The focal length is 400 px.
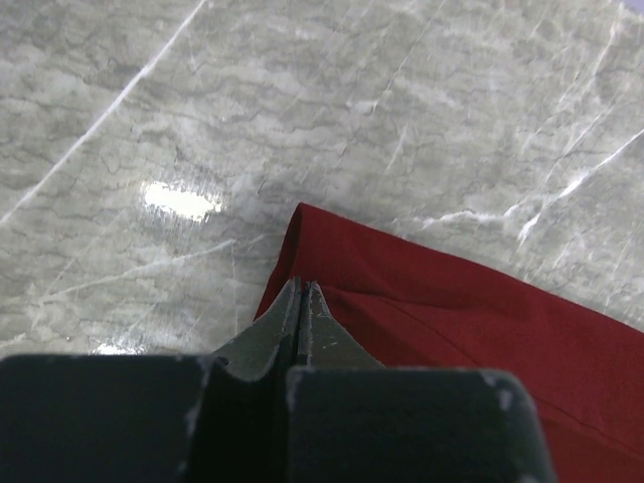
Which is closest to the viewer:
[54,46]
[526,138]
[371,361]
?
[371,361]

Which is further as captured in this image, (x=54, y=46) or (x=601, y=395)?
(x=601, y=395)

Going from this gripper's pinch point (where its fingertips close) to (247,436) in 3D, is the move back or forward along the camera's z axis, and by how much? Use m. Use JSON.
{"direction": "back", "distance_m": 0.094}

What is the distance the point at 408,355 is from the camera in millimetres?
221

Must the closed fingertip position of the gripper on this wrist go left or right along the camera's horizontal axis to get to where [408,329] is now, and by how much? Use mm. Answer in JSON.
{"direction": "right", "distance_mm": 55}

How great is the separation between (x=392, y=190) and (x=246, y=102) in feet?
0.295

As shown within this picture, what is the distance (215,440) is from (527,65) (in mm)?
264

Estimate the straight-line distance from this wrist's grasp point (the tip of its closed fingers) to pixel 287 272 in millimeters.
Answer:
58

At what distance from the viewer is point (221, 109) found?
19.5 cm

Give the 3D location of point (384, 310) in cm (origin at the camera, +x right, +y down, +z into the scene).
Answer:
(3.5, 3.7, 21.7)

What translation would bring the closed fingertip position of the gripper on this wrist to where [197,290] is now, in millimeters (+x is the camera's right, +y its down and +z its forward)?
(-56, 6, 48)

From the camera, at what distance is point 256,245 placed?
0.664 ft

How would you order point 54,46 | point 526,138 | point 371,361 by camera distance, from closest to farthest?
point 371,361
point 54,46
point 526,138

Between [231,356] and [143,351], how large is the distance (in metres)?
0.138

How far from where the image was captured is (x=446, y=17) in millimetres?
218

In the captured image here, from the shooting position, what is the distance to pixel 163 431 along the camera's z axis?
0.030 m

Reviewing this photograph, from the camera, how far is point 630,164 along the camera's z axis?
0.820ft

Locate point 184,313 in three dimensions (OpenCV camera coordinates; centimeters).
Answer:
(-6.8, 3.5, 19.7)

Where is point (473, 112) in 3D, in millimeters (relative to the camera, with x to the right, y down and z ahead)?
(88, -76, 225)

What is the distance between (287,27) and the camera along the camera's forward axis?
20.0 centimetres

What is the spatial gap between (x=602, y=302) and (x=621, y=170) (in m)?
0.085

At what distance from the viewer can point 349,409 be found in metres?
0.031

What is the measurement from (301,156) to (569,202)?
0.169 m

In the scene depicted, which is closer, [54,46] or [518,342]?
[54,46]

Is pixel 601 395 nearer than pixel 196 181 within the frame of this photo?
No

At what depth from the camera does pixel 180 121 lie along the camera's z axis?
0.628 ft
